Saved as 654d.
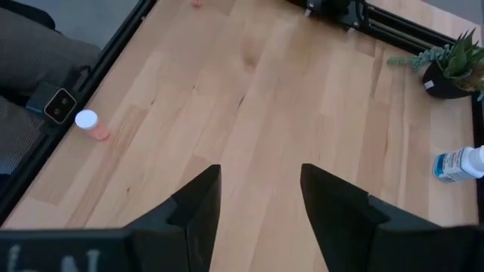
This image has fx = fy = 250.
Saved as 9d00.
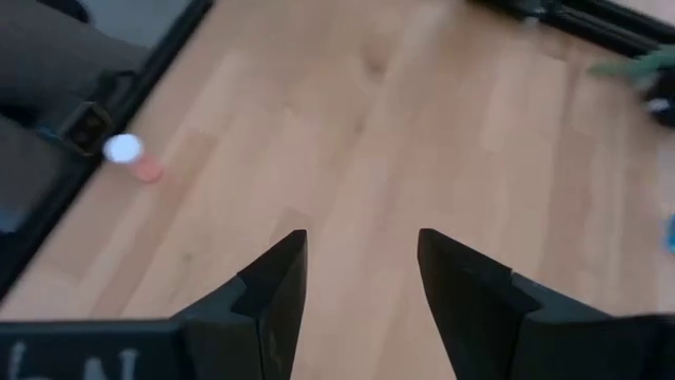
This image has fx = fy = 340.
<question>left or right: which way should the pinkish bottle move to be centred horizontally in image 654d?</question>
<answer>Right.</answer>
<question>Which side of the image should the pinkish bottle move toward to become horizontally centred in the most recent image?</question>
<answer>Right.</answer>
